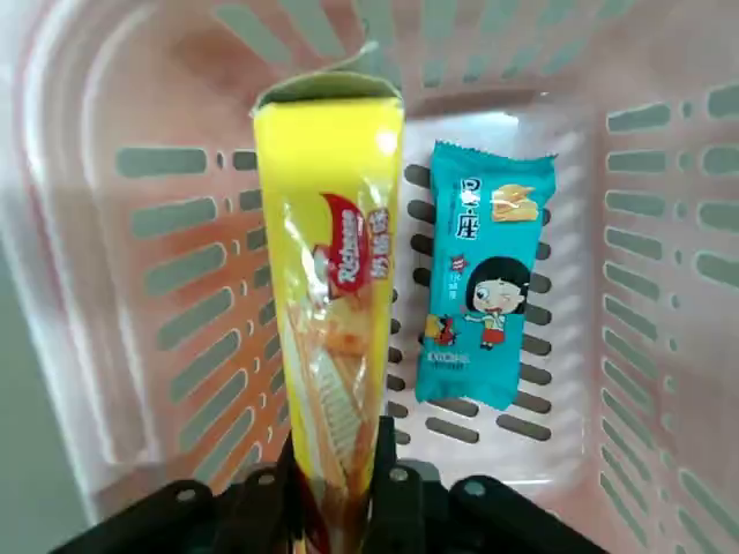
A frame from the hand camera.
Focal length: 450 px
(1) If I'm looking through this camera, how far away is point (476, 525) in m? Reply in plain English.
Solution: It's about 0.094 metres away.
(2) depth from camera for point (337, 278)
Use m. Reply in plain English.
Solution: Roughly 0.098 metres.
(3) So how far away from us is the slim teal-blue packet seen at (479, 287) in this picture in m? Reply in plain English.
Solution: Roughly 0.206 metres from the viewpoint.
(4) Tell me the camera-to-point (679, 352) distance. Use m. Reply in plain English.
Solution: Roughly 0.163 metres.
